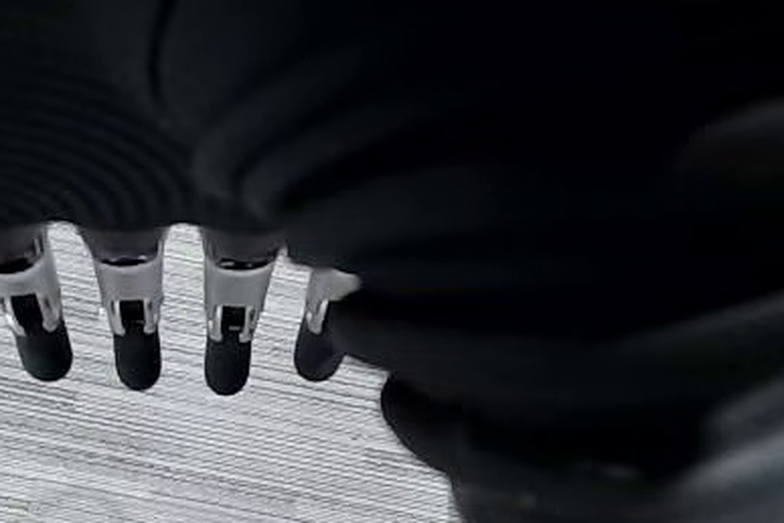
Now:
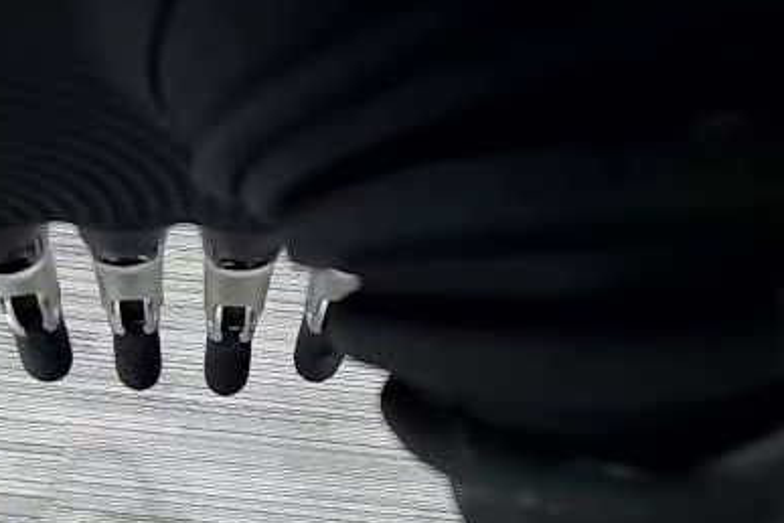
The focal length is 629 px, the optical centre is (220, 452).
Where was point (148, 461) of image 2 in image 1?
out of view
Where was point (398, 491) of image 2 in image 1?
out of view
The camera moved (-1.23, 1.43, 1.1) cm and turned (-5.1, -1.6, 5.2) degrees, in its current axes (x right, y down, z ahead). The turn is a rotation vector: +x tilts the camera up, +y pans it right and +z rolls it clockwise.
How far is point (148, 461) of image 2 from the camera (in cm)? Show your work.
Match in image 1: out of view, so can't triangulate
Depth by eye ~ 60.3 cm
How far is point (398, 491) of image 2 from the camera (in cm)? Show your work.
Match in image 1: out of view, so can't triangulate
Depth by eye ~ 61.1 cm
